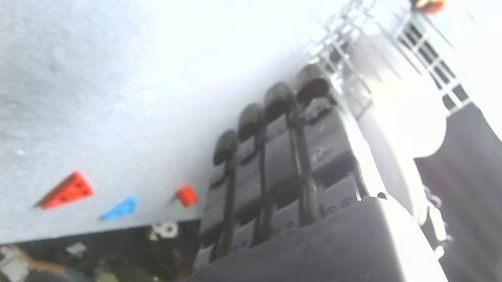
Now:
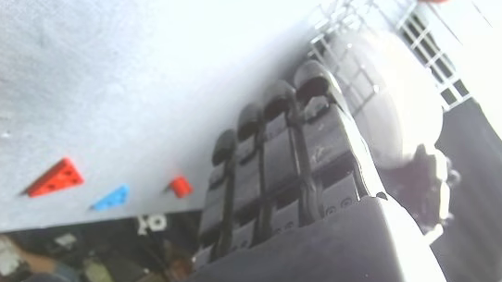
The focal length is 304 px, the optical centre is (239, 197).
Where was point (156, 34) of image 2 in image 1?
[158, 55]
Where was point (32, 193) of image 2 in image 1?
[45, 205]
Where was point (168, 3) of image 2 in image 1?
[168, 27]
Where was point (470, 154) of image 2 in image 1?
[477, 157]
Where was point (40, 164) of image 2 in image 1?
[52, 177]
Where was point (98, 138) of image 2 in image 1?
[106, 152]
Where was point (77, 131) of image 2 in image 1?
[86, 146]
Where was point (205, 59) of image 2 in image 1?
[206, 75]
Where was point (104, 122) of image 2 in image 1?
[111, 137]
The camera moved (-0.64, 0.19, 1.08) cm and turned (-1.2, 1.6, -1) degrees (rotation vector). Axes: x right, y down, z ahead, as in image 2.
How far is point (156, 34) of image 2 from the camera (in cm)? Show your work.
Same point in image 1: (158, 55)
Lens distortion: small
Corrected for the turn = (158, 55) rotated by (1.2, -1.6, 1) degrees = (151, 45)
Disparity in y = 45 - 34 = 11 px
Pixels from centre = 45 - 197 = -152 px
Depth = (focal length · move down - pixels from centre · move ahead) / disparity = (304 · 0.19 - (-152) · 1.08) / 11 = (57.76 - (-164.16)) / 11 = 221.92 / 11 = 20.2 cm
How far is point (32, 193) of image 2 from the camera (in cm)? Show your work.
Same point in image 1: (45, 205)
Lens distortion: small
Corrected for the turn = (45, 205) rotated by (1.2, -1.6, 1) degrees = (33, 195)
Disparity in y = 195 - 193 = 2 px, too small to triangulate
Depth ≈ 27.5 cm
